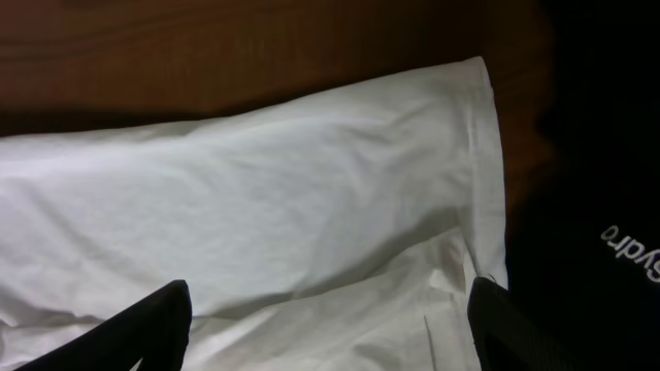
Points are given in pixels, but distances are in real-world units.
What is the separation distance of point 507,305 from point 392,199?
0.516 feet

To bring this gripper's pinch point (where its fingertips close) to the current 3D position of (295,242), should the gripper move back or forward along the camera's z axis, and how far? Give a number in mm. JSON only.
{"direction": "forward", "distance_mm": 153}

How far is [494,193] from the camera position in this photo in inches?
8.65

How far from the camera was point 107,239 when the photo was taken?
28.0 cm

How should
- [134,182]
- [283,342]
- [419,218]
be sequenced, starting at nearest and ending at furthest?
[419,218]
[283,342]
[134,182]

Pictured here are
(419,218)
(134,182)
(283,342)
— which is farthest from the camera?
(134,182)

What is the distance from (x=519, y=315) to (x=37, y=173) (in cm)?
37.1

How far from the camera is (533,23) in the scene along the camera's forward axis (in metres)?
0.213

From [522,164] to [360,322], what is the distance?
0.502ft

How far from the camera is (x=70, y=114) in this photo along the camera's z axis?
0.284 metres

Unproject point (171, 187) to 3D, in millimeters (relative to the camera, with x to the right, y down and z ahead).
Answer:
(-124, 2, 267)

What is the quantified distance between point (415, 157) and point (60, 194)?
299mm

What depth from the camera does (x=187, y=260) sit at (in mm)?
266

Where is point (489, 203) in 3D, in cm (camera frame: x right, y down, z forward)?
(10.7, 1.3, 22.1)

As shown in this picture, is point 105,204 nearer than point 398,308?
No

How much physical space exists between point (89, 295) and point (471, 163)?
326 millimetres

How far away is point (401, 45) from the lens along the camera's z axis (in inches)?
9.05

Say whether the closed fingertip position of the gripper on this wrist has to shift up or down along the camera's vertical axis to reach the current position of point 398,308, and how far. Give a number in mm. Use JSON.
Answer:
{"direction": "down", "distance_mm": 52}

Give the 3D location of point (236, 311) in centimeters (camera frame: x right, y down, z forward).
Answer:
(-7.0, 9.9, 25.8)

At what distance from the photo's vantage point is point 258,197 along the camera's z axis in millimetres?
253

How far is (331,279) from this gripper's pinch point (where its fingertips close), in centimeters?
15.3

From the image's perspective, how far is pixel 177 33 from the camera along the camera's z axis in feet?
0.860

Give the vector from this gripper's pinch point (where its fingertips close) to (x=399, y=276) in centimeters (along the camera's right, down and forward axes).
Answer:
(5.1, 3.0, 13.8)

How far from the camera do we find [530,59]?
0.214 metres

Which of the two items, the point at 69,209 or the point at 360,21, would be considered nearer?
the point at 360,21

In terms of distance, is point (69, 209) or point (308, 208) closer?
point (308, 208)

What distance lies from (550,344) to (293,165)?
20.0cm
